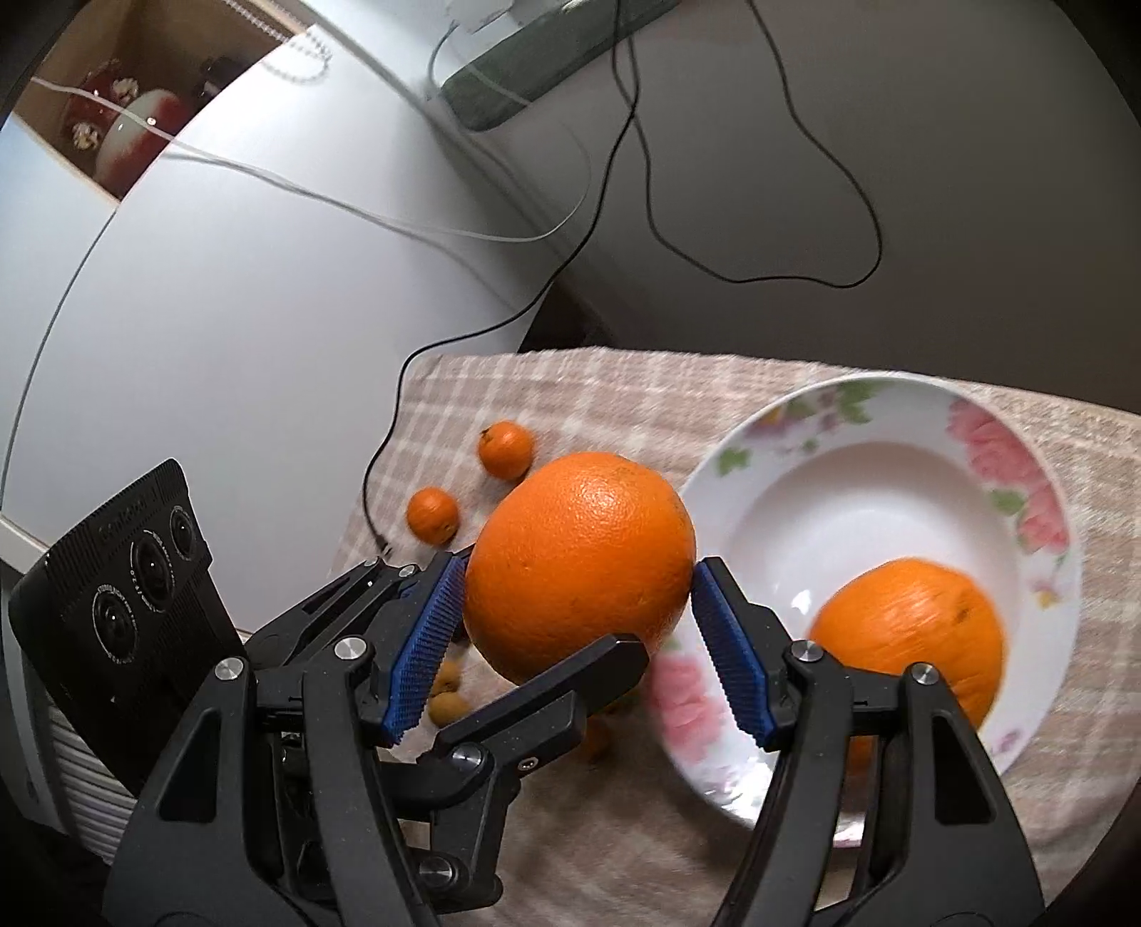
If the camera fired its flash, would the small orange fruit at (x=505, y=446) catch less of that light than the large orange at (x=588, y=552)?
Yes
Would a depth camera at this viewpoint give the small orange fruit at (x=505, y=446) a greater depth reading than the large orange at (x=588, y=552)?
Yes
